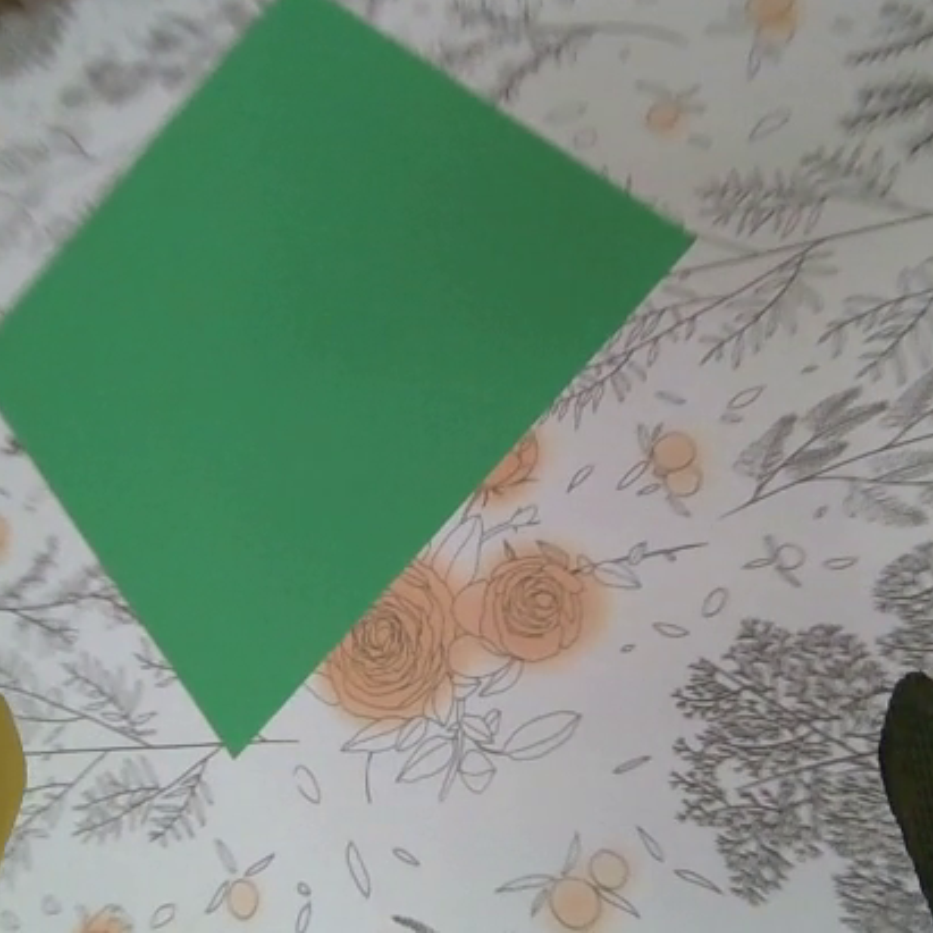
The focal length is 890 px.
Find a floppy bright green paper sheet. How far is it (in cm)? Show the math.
Pixel: (346, 275)
Edges: (100, 559), (493, 109)
Apparent size = sqrt((493 - 100)^2 + (559 - 109)^2) = 597 px
Real size: about 18.8 cm
Depth = focal length * real size / apparent size = 890 * 18.8 / 597 = 28.0 cm
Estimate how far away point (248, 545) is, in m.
0.263
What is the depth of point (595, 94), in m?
0.262
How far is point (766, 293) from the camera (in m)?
0.226
